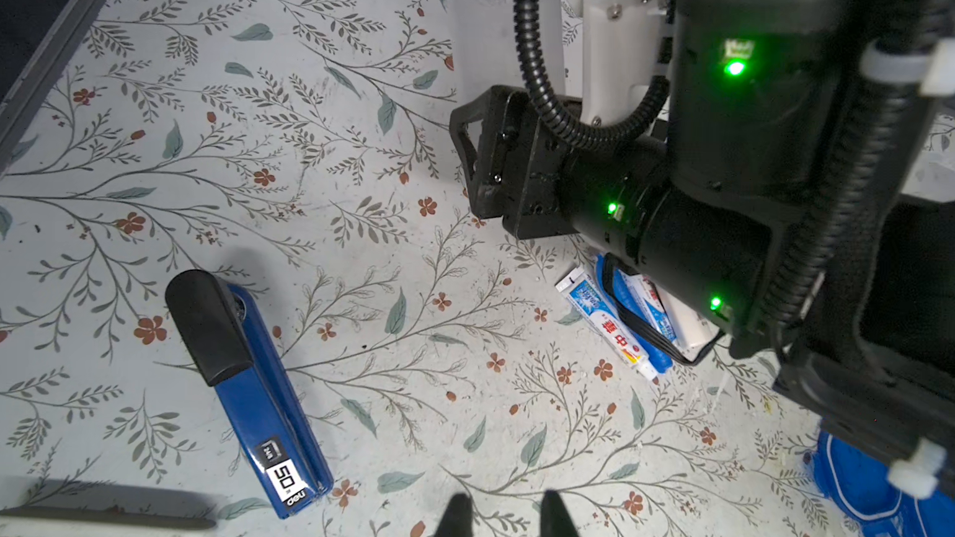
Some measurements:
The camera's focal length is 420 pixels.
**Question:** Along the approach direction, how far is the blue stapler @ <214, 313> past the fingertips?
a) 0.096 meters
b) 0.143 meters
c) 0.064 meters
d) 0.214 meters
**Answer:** b) 0.143 meters

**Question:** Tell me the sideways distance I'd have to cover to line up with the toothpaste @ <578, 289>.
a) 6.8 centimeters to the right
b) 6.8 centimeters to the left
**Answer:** a) 6.8 centimeters to the right

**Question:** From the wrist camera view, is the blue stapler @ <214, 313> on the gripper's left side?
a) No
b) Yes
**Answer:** b) Yes

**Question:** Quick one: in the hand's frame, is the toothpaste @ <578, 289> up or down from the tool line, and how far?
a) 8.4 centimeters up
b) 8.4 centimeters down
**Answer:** b) 8.4 centimeters down

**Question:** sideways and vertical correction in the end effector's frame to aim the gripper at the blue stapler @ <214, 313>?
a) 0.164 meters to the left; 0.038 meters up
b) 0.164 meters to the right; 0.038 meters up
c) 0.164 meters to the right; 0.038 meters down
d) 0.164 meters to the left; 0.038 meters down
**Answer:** d) 0.164 meters to the left; 0.038 meters down

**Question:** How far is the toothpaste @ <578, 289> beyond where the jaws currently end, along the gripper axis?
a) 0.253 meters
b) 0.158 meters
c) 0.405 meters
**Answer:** a) 0.253 meters

